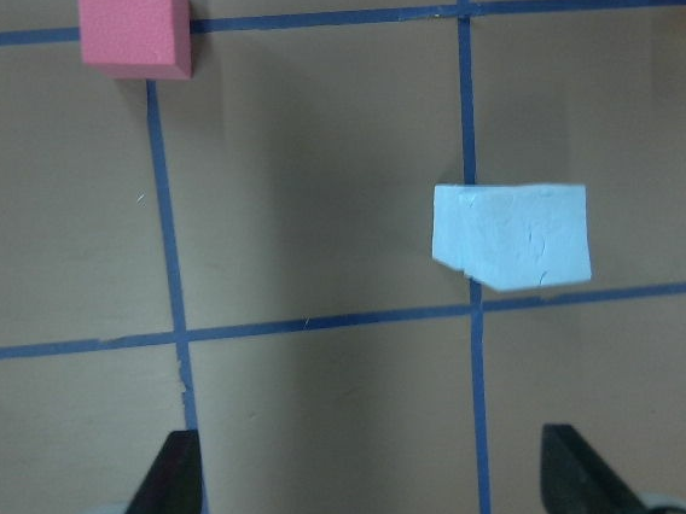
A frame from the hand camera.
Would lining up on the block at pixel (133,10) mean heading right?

no

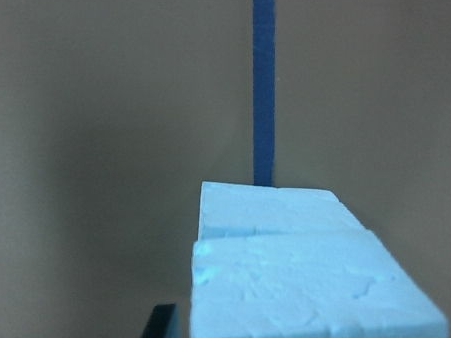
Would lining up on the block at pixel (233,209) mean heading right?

no

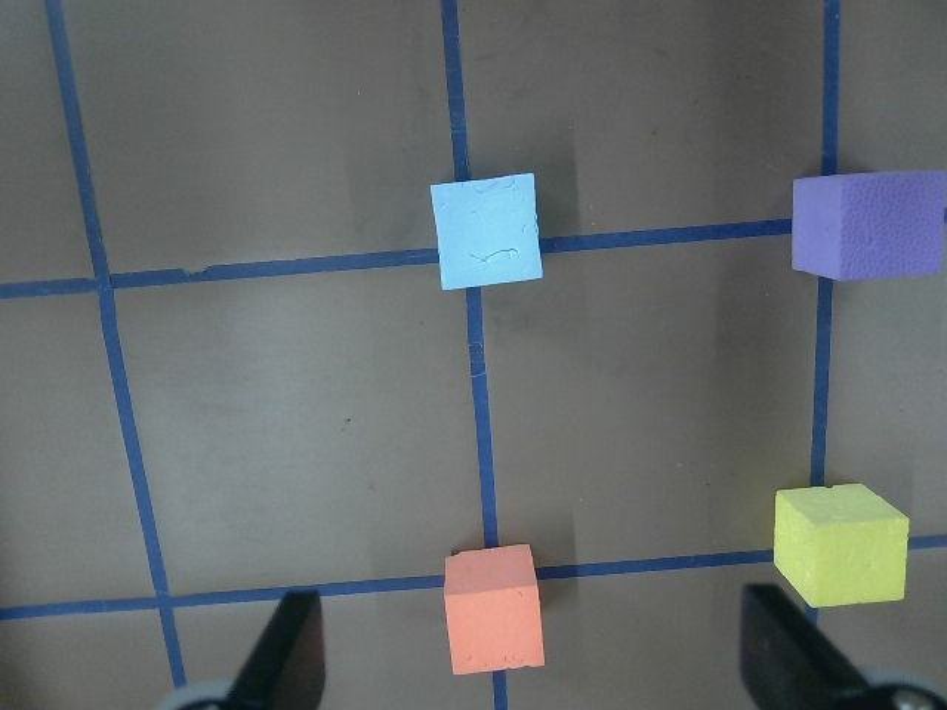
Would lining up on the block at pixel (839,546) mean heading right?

yes

